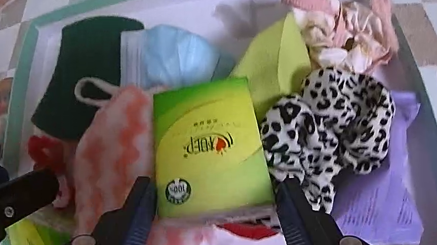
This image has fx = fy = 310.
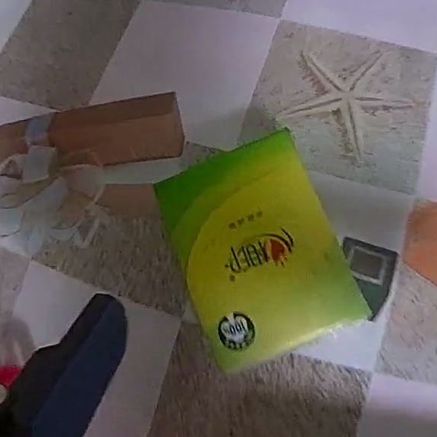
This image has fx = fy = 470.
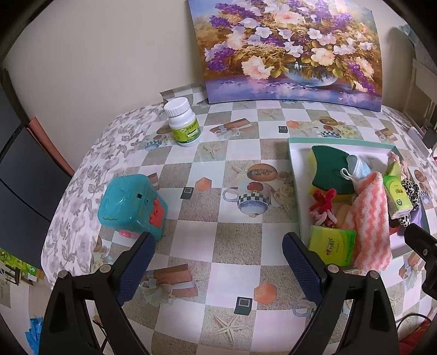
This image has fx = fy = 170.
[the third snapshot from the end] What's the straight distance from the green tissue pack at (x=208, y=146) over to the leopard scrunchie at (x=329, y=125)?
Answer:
around 2.4 inches
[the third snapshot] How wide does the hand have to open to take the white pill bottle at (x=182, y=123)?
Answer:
around 2.2 inches
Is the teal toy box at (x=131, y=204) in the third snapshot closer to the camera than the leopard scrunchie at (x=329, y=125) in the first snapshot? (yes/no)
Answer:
no
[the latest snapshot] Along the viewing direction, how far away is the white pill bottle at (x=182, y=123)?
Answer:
around 12.2 inches
